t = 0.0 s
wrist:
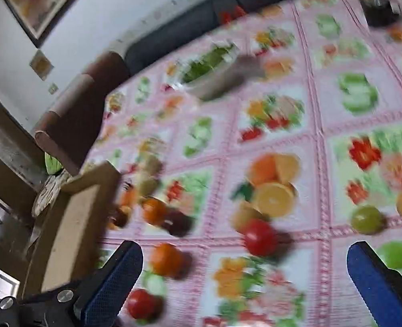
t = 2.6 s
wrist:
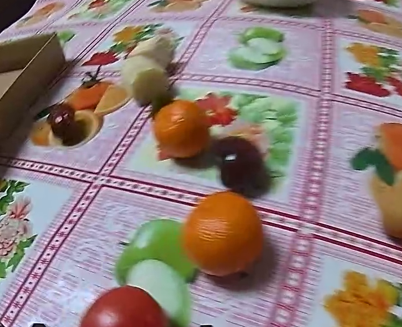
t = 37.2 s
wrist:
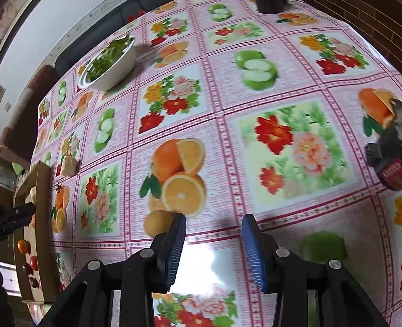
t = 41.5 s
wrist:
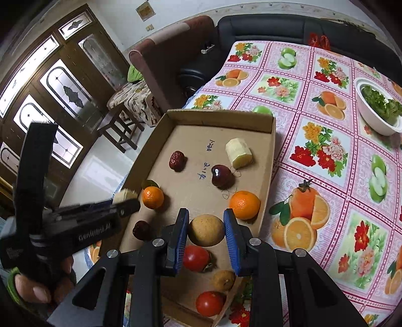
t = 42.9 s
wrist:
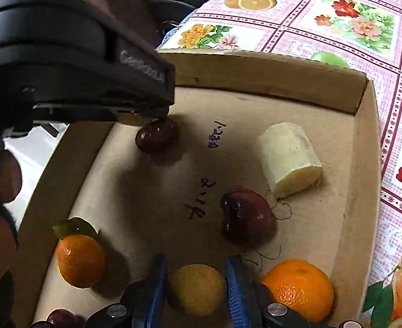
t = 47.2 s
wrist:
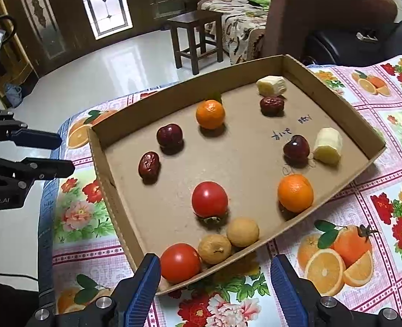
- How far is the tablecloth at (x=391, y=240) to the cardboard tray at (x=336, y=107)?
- Just about 18.5 centimetres.
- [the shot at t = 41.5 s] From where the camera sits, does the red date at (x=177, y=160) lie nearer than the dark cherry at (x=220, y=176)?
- No.
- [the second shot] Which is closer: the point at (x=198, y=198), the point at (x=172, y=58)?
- The point at (x=198, y=198) is closer to the camera.
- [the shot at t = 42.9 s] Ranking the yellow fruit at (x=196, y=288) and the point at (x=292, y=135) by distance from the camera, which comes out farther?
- The point at (x=292, y=135), it's more distant.
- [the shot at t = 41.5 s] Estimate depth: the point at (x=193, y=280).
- I'd estimate 16.3 centimetres.
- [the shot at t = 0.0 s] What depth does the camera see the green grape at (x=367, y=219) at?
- Roughly 15.4 centimetres from the viewpoint.
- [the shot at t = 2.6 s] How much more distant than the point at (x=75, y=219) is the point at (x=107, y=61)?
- That's about 14.1 centimetres.
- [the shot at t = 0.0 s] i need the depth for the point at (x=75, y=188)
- Roughly 55.1 centimetres.
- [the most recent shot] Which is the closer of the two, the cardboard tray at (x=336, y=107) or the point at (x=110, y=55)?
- I'd say the cardboard tray at (x=336, y=107).
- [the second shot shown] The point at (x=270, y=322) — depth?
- Around 13.1 centimetres.
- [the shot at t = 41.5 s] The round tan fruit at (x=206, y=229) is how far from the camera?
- Close to 10.4 centimetres.
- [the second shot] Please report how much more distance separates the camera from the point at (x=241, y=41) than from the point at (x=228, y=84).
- Close to 5.0 centimetres.
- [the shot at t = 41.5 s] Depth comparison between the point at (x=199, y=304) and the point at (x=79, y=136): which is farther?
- The point at (x=79, y=136), it's more distant.
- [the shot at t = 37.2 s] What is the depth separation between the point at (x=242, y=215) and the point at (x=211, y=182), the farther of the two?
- Looks like 2.2 centimetres.
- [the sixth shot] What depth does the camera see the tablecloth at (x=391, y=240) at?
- Looks like 17.2 centimetres.
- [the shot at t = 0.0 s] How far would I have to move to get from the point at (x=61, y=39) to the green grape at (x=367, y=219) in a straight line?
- roughly 261.4 centimetres
